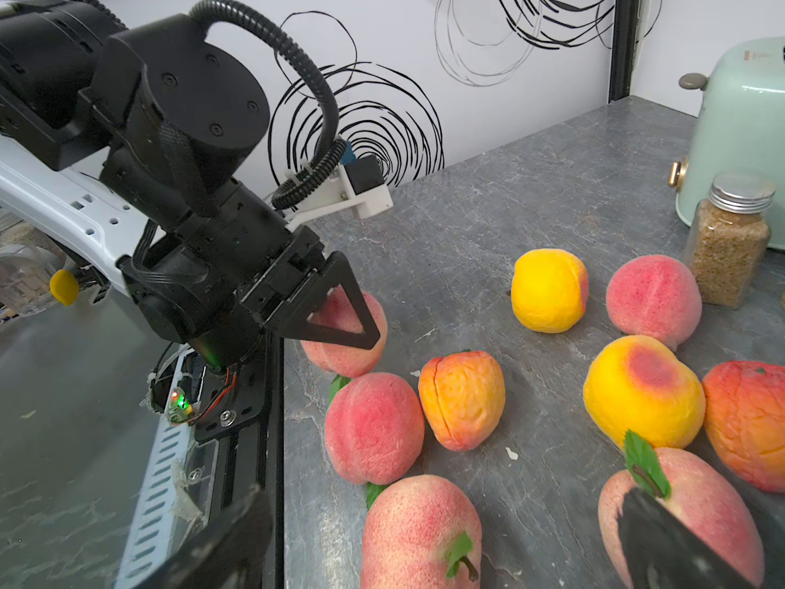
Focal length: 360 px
(1) To move the pink peach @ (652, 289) toward the middle of the image, do I slide it left or right?
Solution: left
(2) Bucketing x into two bins where bin 0 is the right half, which does the jar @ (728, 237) fall in, column 0 or column 1?
Solution: column 0
